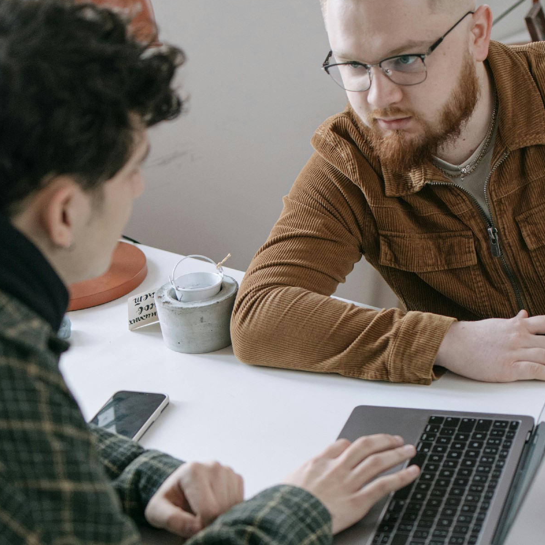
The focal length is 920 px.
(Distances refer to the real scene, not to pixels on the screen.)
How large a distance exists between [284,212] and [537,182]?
395 millimetres

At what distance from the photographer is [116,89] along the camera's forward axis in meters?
0.77

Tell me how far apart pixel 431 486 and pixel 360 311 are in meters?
0.34

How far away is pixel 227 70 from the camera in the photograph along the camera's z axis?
215 cm

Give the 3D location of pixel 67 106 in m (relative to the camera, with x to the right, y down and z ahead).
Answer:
(-0.16, -0.13, 0.72)

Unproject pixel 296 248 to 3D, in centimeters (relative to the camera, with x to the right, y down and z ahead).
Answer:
(4, -4, 142)

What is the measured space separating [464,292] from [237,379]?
0.41m

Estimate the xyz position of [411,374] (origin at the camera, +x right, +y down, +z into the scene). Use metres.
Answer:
(0.18, 0.13, 1.20)

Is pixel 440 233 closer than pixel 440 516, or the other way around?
pixel 440 516

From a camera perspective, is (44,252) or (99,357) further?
(99,357)

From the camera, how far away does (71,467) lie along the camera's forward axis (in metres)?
0.66

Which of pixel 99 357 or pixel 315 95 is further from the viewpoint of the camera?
pixel 315 95

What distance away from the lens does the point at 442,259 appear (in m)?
1.45

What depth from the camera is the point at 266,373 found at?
51.0 inches

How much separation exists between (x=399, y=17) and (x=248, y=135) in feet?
3.07

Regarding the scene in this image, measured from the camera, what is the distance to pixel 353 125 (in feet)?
4.83

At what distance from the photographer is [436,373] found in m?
1.23

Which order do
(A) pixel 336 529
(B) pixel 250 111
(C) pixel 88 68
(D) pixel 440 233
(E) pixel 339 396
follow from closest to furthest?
(C) pixel 88 68 → (A) pixel 336 529 → (E) pixel 339 396 → (D) pixel 440 233 → (B) pixel 250 111

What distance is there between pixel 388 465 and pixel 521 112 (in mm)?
683

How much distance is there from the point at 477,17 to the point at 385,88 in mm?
198

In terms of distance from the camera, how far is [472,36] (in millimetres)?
1431

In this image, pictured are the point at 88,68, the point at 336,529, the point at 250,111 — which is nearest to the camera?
the point at 88,68

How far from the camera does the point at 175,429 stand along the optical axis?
1.18 meters
